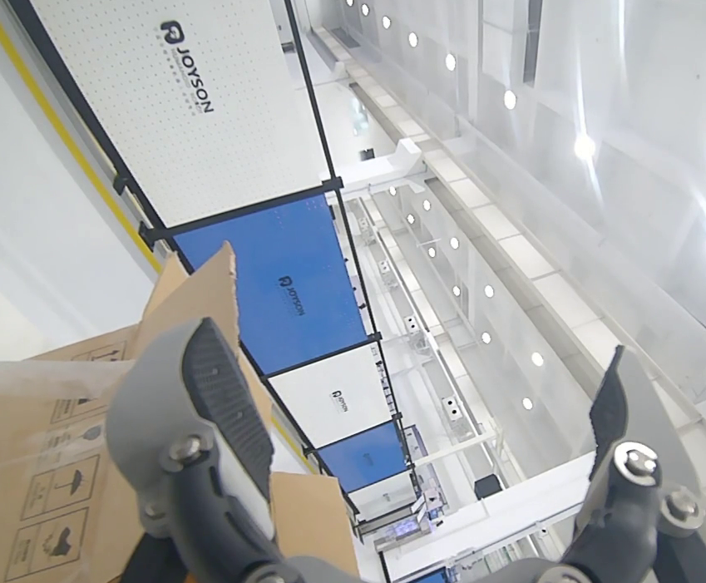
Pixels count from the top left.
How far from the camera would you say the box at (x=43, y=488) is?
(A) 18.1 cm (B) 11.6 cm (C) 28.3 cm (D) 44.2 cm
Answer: C
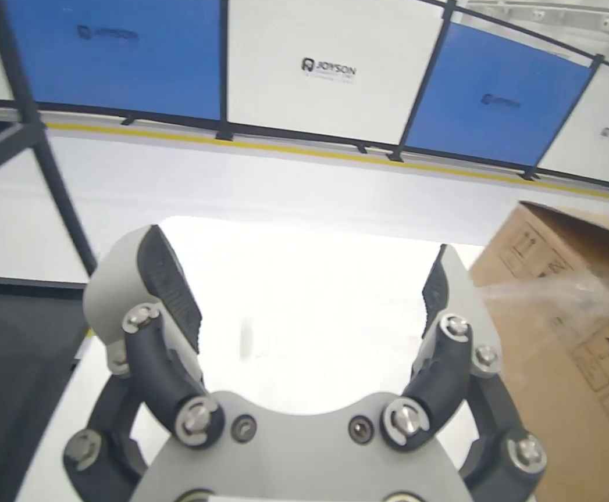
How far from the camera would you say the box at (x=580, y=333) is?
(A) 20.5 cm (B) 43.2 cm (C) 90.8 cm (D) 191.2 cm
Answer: A
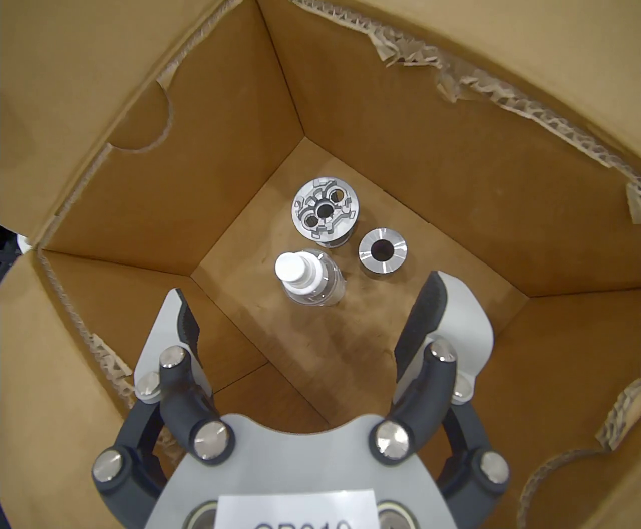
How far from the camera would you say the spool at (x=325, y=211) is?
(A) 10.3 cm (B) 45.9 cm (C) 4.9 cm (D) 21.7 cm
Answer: D
